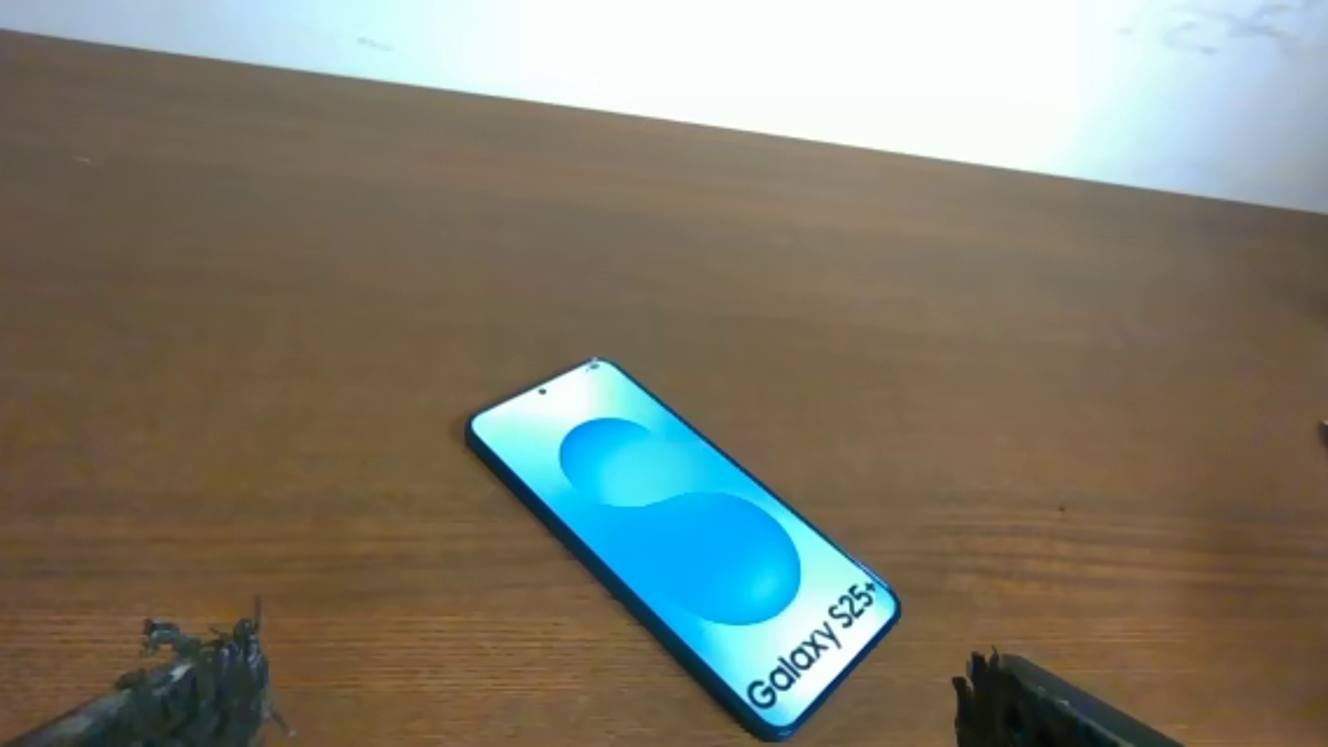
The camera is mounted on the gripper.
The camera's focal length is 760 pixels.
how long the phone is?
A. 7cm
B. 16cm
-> B.
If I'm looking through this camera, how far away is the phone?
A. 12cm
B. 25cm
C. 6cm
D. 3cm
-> B.
